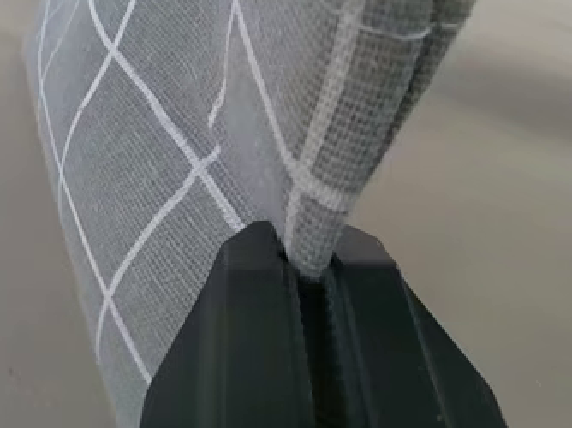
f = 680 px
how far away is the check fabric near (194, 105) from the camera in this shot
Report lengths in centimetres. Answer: 12.5
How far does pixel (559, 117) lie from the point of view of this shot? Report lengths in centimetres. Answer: 32.6
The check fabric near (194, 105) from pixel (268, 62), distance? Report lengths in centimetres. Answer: 4.2
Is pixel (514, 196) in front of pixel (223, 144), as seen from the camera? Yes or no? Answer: No
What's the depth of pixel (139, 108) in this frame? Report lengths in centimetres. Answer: 14.4
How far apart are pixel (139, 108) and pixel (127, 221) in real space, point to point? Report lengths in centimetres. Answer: 2.5
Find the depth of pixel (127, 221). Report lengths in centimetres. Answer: 14.1
